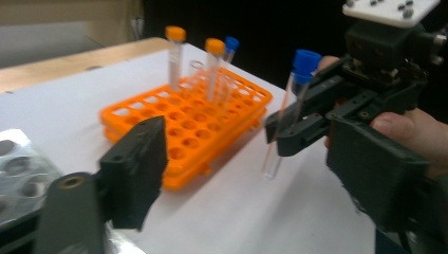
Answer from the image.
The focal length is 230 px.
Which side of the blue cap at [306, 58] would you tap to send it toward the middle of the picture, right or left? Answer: Right
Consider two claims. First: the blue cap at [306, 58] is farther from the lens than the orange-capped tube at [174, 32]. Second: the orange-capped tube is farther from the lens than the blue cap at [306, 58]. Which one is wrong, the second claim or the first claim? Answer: The first claim
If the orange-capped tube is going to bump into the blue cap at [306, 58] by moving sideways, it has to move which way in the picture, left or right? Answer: Right
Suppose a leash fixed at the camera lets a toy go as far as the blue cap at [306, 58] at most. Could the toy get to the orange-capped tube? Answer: No
